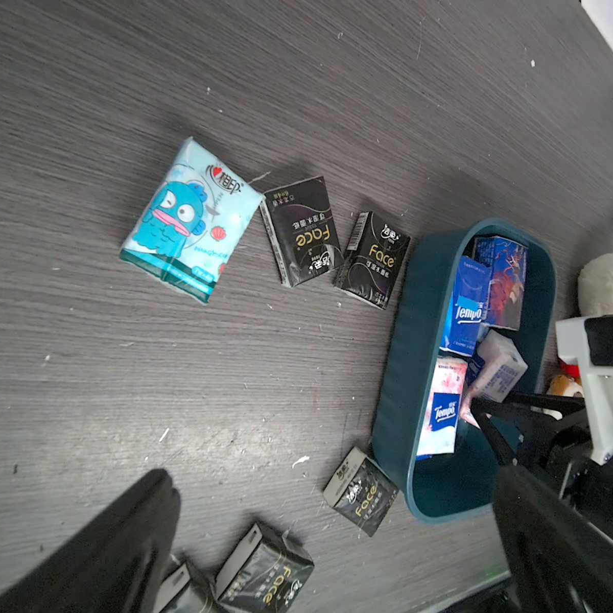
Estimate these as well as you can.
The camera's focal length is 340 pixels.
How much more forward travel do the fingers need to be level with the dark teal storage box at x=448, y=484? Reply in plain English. The dark teal storage box is 159 millimeters ahead.
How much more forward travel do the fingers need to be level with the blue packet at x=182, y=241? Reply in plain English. The blue packet at x=182, y=241 is 124 millimeters ahead.
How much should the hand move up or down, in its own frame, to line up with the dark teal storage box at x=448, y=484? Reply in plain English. Move 218 millimeters down.
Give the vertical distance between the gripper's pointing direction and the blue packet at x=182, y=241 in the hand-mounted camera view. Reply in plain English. Approximately 26 millimeters up.
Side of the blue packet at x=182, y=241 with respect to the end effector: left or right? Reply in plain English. I'm going with left.
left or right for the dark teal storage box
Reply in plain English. Right, as far as I can tell.
